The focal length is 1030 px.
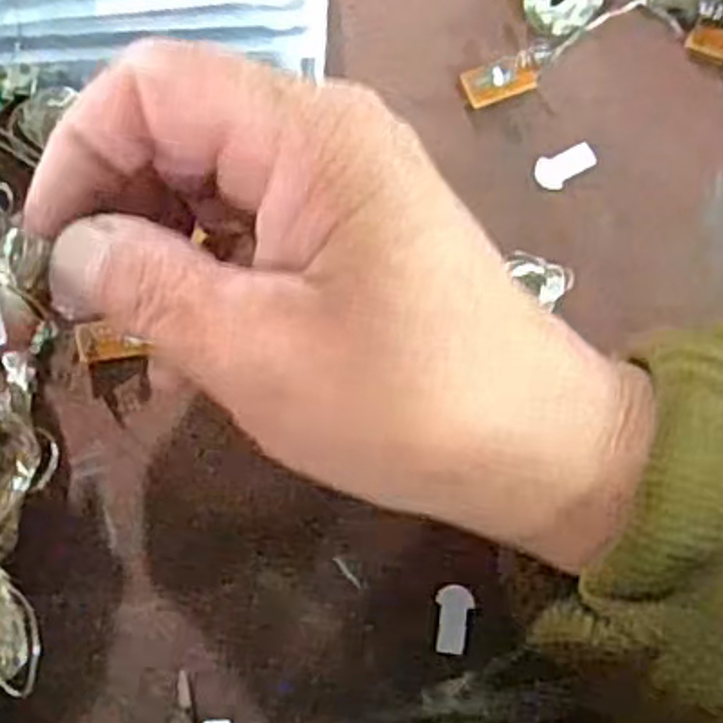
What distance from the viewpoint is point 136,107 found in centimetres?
19.6

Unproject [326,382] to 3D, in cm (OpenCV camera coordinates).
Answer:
(-0.6, 0.4, 18.1)

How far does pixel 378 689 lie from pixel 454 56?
0.584 feet

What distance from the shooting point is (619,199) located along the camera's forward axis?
301 millimetres

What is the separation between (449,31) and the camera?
30.5 cm

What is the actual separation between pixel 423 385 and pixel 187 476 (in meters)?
0.111

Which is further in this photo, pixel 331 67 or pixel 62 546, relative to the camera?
pixel 331 67

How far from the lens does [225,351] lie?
0.611 ft

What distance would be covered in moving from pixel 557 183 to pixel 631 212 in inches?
0.90

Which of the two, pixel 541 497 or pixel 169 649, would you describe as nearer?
pixel 541 497

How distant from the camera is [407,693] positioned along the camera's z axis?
10.59 inches

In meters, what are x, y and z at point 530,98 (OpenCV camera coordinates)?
(0.048, -0.075, 0.302)

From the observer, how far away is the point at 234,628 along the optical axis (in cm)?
26.8

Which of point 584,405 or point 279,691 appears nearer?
point 584,405

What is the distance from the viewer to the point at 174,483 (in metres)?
0.273

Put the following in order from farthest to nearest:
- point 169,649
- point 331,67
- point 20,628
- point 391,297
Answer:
1. point 331,67
2. point 169,649
3. point 20,628
4. point 391,297

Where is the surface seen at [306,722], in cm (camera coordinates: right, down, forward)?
(-1.4, 9.3, 26.6)

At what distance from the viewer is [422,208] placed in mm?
185

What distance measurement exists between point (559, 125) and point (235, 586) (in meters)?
0.158

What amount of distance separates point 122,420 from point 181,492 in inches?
1.01

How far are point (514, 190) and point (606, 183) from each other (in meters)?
0.027

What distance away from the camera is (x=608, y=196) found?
30.1cm

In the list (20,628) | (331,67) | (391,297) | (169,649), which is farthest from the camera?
(331,67)
